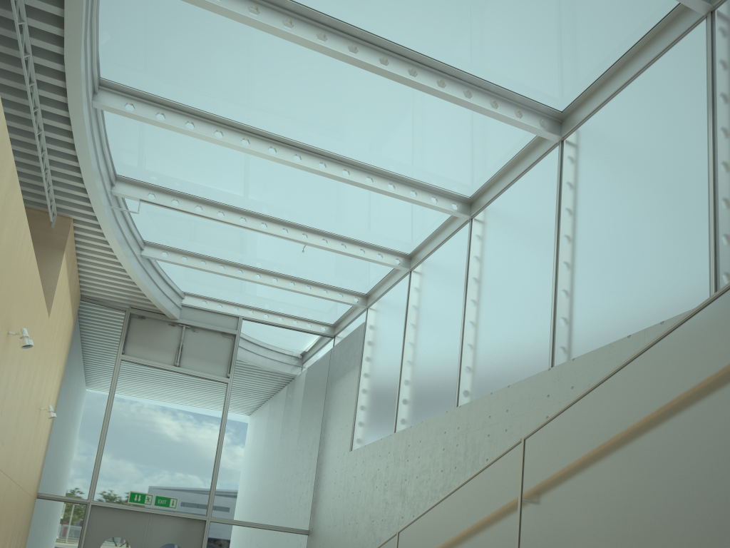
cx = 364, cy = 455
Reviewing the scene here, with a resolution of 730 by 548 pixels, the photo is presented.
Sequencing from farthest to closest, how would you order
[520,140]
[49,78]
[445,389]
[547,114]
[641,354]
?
1. [445,389]
2. [520,140]
3. [547,114]
4. [49,78]
5. [641,354]

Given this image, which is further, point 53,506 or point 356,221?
point 53,506

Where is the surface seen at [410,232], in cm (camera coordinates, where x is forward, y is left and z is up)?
(870, -65, 320)

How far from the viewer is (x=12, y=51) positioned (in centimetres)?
520

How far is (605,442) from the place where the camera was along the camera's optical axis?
279 centimetres

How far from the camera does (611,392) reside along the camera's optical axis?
9.24 feet

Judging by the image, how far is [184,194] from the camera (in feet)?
26.5

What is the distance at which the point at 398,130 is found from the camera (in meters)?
6.61

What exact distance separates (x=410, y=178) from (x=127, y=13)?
3429mm

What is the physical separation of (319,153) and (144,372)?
5.54m

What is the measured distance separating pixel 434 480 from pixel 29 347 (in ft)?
14.9

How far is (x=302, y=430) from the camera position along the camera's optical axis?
11935 mm

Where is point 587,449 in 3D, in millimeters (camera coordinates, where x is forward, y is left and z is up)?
(2894, -1061, 27)

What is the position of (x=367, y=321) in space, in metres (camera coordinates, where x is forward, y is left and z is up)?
(10.83, -0.04, 2.39)

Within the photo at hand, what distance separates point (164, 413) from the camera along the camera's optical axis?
35.9 feet

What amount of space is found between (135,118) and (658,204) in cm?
519

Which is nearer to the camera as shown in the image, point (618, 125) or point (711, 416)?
point (711, 416)

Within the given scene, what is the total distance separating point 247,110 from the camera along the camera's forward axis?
6446 mm

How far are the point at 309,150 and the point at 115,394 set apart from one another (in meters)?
5.77

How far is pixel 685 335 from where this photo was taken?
8.16 feet

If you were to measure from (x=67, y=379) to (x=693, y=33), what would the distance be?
9733 millimetres

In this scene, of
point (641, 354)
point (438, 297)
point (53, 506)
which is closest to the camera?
point (641, 354)

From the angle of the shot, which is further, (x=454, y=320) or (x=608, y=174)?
(x=454, y=320)
